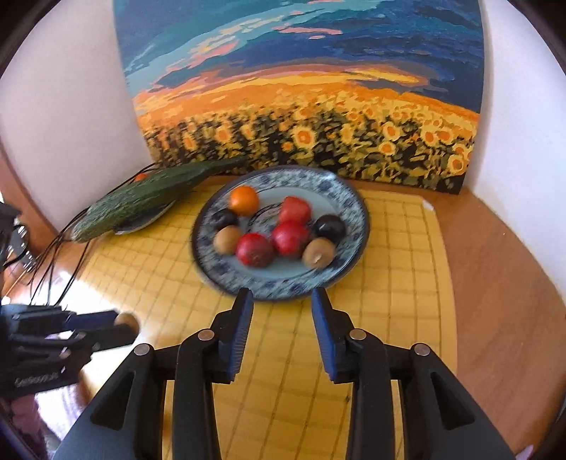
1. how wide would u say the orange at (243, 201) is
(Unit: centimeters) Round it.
Around 3 centimeters.
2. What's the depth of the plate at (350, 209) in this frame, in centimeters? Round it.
Around 21 centimeters.
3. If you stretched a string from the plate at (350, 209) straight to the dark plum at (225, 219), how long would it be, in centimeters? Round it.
Around 12 centimeters.
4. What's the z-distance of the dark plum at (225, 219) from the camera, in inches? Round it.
Around 8 inches.
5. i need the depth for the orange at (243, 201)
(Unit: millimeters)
Around 215 millimeters.
